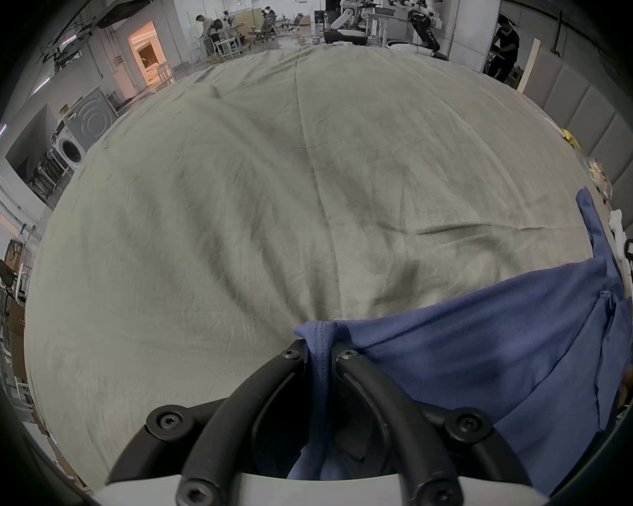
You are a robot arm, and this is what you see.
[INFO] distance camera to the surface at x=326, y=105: 17.8 centimetres
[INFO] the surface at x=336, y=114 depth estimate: 16.7 centimetres
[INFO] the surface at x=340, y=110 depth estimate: 17.1 centimetres
